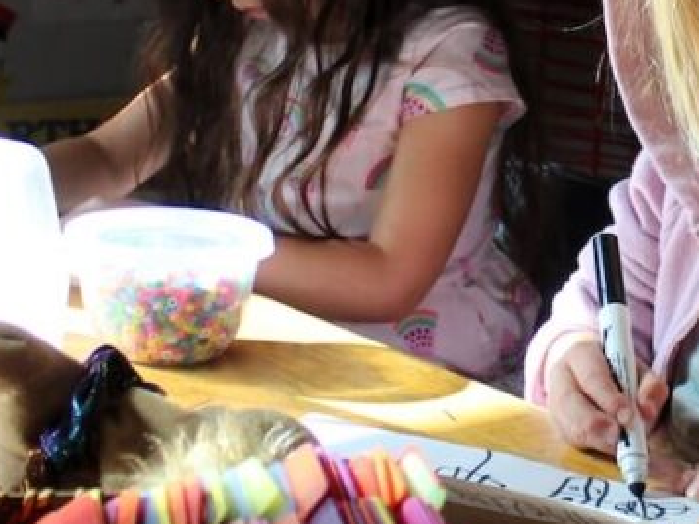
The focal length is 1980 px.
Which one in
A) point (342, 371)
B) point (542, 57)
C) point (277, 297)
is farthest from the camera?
point (542, 57)

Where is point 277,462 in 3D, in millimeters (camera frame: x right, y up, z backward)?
(-30, -85, -848)

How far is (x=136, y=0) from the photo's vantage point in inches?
105

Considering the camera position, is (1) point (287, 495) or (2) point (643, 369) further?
(2) point (643, 369)

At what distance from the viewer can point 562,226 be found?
1.81 meters

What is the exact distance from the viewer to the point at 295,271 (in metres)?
1.68

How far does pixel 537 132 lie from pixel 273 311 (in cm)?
49

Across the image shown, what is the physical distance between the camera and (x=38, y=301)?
128 centimetres

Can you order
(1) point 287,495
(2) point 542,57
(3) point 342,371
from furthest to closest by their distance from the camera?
(2) point 542,57, (3) point 342,371, (1) point 287,495

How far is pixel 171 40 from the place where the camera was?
1941 mm

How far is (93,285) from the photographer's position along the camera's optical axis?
132 centimetres

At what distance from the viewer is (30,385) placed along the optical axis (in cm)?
98

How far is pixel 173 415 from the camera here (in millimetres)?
985

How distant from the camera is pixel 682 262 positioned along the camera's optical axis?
1352 millimetres

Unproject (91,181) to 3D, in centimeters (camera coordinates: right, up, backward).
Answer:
(-25, 8, -192)

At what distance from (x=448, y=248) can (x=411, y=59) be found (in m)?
0.18

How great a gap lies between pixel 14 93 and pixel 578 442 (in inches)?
60.1

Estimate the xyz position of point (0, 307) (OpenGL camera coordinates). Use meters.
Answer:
(-0.22, -0.03, -1.26)

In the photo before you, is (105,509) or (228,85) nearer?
(105,509)

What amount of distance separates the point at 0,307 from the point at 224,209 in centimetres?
63

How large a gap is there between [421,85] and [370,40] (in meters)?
0.07

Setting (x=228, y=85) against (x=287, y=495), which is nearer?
(x=287, y=495)

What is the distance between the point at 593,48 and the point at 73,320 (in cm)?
99
